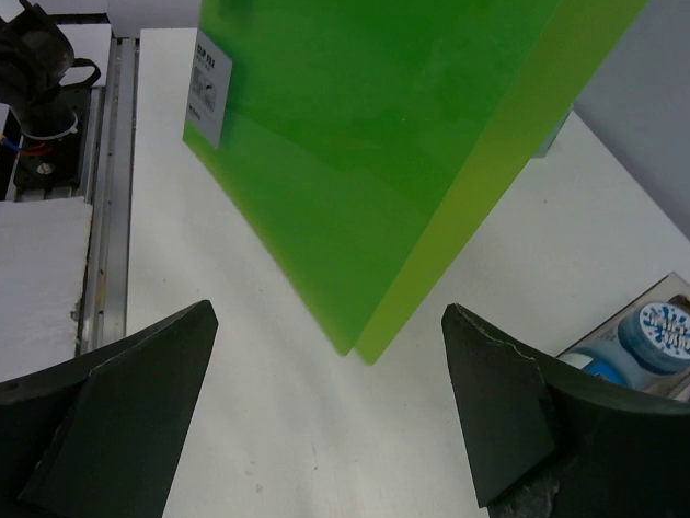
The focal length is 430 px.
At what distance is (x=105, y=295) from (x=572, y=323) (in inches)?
19.78

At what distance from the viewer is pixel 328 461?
36.1 centimetres

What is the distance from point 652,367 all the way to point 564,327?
9.2cm

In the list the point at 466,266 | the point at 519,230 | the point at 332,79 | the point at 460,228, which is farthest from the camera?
the point at 519,230

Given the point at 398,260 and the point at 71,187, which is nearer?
the point at 398,260

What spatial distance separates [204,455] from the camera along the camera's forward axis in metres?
0.354

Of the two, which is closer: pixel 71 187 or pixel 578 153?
pixel 71 187

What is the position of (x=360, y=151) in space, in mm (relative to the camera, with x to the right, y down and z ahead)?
(8, -52, 210)

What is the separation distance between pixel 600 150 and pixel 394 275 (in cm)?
62.6

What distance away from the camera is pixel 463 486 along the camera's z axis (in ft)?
1.179

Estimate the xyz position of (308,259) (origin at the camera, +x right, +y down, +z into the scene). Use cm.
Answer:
(-2.2, 0.0, 26.0)

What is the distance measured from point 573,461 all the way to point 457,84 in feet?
0.458

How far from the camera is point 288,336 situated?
1.404 ft

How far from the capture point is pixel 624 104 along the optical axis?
646 millimetres

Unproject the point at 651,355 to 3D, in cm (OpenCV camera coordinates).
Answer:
(27.9, 8.8, 38.4)

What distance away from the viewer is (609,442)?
5.7 centimetres

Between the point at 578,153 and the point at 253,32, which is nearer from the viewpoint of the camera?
the point at 253,32

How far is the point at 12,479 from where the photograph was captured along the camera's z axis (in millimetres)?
61

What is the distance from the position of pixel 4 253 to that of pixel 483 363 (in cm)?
52.4

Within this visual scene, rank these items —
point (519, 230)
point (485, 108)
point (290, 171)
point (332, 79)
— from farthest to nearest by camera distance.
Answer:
point (519, 230) > point (290, 171) > point (332, 79) > point (485, 108)

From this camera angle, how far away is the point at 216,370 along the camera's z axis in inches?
15.73

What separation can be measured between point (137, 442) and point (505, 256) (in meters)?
0.491

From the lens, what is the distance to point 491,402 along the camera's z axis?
103mm
